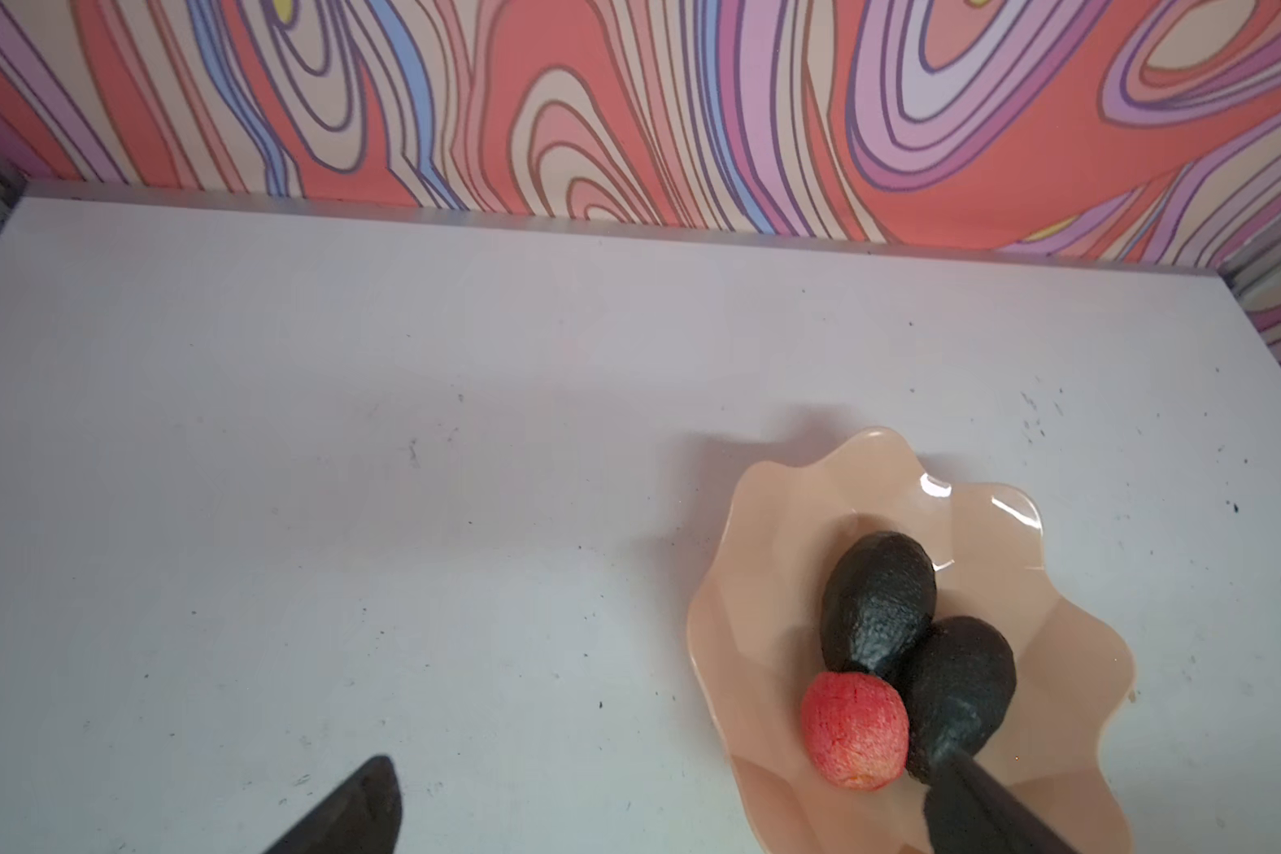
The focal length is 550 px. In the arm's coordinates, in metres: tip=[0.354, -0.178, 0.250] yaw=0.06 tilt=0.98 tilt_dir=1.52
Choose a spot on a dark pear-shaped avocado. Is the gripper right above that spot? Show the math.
Dark pear-shaped avocado: at (880, 594)
Going straight down, the gripper lands at: (583, 802)
Offset right in the image ≈ 0.159 m
Offset up in the image ≈ 0.094 m
Image right, in the arm's axes = (cos(yaw), sin(yaw)) = (cos(0.06), sin(0.06)) = (0.998, 0.060)
Image up, in the arm's axes = (-sin(yaw), cos(yaw)) = (-0.060, 0.998)
Move = offset right × image right + offset up × image up = 0.159 × (0.998, 0.060) + 0.094 × (-0.060, 0.998) = (0.153, 0.103) m
Target = tip + move = (0.354, -0.178) + (0.153, 0.103) = (0.507, -0.075) m
Distance to move = √(0.153² + 0.103²) = 0.184 m
Lined up (within 0.02 m)? 0.184 ≥ 0.02, so no
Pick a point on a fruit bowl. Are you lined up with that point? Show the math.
Fruit bowl: at (843, 838)
Going straight down, the gripper lands at: (583, 802)
Offset right in the image ≈ 0.129 m
Offset up in the image ≈ -0.018 m
Image right, in the arm's axes = (cos(yaw), sin(yaw)) = (cos(0.06), sin(0.06)) = (0.998, 0.060)
Image up, in the arm's axes = (-sin(yaw), cos(yaw)) = (-0.060, 0.998)
Move = offset right × image right + offset up × image up = 0.129 × (0.998, 0.060) + (-0.018) × (-0.060, 0.998) = (0.130, -0.010) m
Target = tip + move = (0.354, -0.178) + (0.130, -0.010) = (0.484, -0.188) m
Distance to move = √(0.130² + (-0.010)²) = 0.130 m
Lined up (within 0.02 m)? 0.130 ≥ 0.02, so no
